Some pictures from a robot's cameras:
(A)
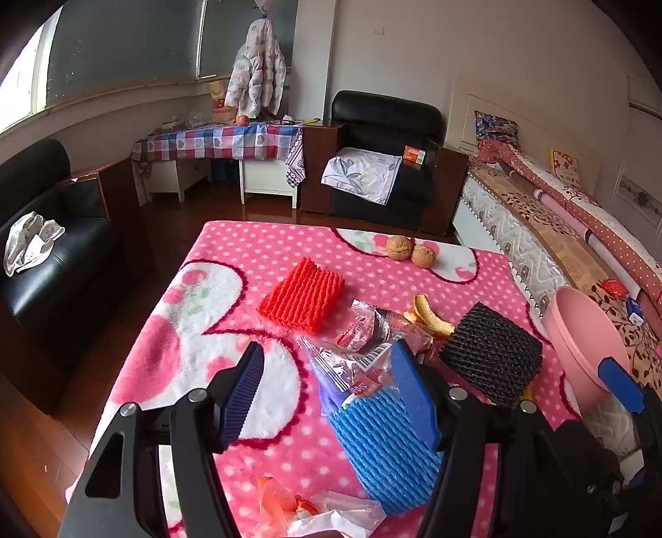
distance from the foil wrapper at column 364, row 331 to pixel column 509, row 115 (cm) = 216
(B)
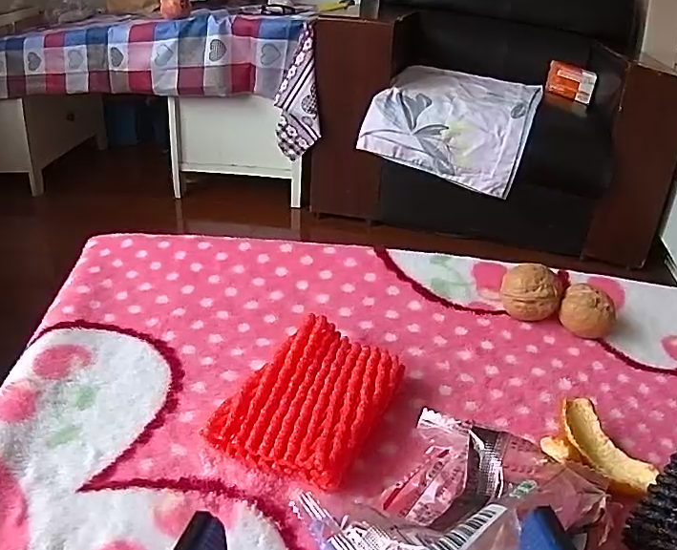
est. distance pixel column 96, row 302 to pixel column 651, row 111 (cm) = 131
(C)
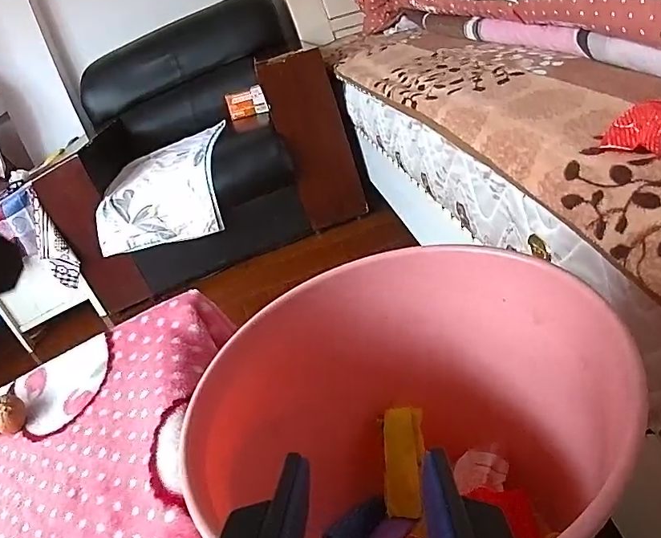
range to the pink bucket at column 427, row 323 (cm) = 32
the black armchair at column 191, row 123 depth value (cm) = 164
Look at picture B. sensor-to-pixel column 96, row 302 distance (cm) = 34
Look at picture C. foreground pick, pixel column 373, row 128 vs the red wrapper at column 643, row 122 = red wrapper at column 643, row 122
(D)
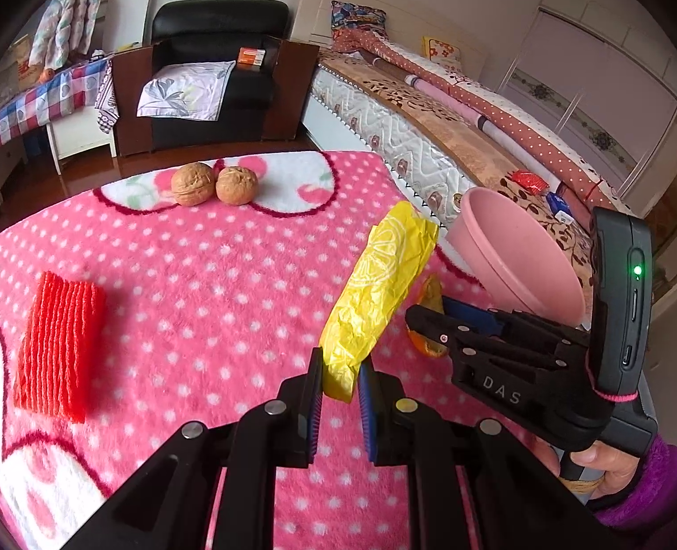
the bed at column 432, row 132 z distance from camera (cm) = 60
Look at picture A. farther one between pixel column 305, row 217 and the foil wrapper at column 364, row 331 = pixel column 305, row 217
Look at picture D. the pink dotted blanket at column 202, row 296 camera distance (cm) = 16
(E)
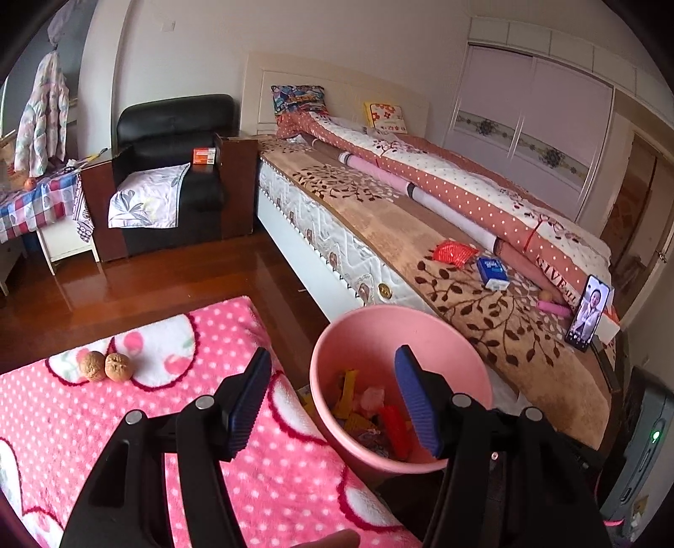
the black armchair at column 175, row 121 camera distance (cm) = 113
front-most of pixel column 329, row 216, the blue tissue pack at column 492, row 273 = blue tissue pack at column 492, row 273
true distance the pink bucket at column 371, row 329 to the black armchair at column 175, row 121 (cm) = 167
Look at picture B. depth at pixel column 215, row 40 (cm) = 139
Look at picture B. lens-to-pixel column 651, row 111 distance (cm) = 122
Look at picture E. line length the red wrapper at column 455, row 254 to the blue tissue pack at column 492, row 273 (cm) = 9
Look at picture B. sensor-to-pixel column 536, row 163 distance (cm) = 132
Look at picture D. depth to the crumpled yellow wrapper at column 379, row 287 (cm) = 11
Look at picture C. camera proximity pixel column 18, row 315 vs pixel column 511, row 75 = pixel column 511, row 75
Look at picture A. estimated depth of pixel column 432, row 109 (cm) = 145
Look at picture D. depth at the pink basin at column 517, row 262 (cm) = 38
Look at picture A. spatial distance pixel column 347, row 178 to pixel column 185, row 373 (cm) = 127
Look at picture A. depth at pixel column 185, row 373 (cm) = 19
